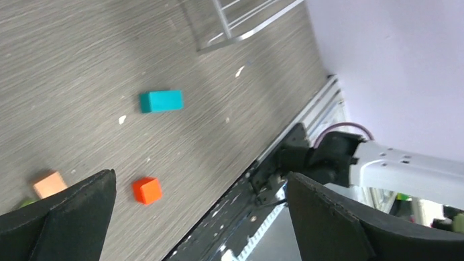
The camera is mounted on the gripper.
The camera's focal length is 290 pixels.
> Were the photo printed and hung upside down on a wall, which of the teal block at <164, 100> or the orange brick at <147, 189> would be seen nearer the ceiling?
the orange brick
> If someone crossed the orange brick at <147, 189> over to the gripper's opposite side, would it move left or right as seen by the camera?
right
